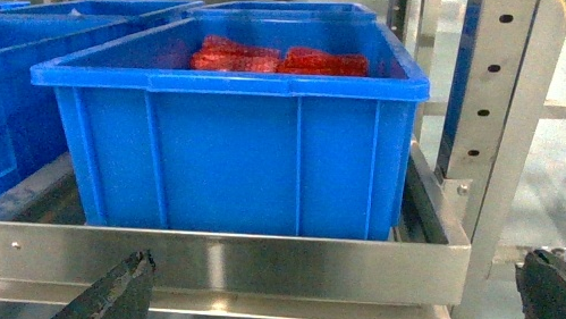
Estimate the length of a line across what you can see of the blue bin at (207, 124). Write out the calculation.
Real span ≈ 32.0 cm
Edge pixels: (63, 120), (411, 132)
Span in the image = sqrt((411 - 63)^2 + (132 - 120)^2) = 348 px
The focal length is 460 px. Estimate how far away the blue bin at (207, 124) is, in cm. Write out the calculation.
Depth = focal length * real span / span in the image = 460 * 32.0 / 348 = 42.3 cm
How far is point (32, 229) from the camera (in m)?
0.441
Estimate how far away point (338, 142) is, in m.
0.398
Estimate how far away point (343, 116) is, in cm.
38.7
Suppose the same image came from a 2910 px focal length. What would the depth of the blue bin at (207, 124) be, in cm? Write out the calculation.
Depth = focal length * real span / span in the image = 2910 * 32.0 / 348 = 267.6 cm
